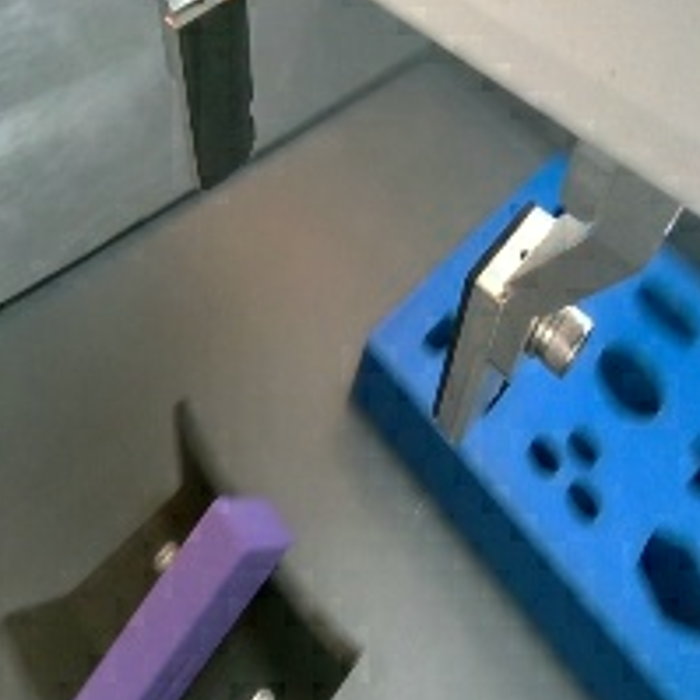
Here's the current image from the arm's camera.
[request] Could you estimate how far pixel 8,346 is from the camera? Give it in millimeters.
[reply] 330mm
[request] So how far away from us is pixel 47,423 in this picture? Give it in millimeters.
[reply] 312mm
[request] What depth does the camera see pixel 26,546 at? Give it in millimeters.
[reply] 279mm
